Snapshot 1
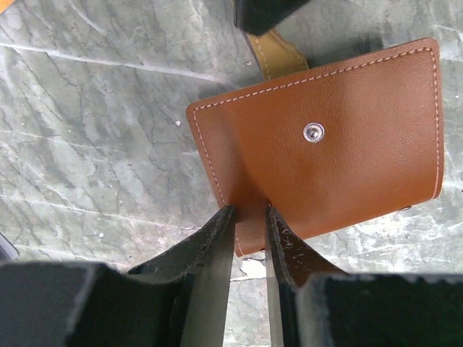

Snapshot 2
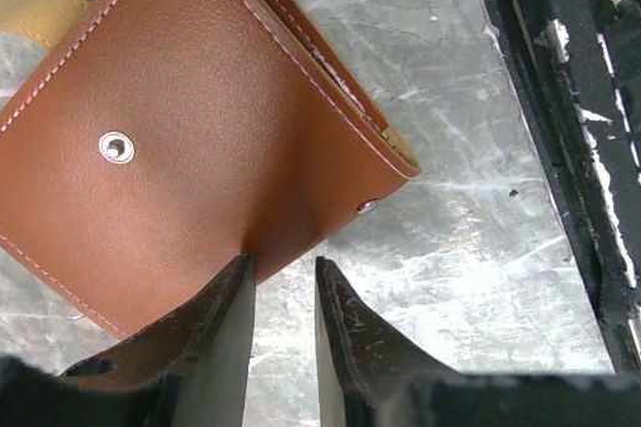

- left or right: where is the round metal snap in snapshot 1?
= right
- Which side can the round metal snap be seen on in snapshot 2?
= left
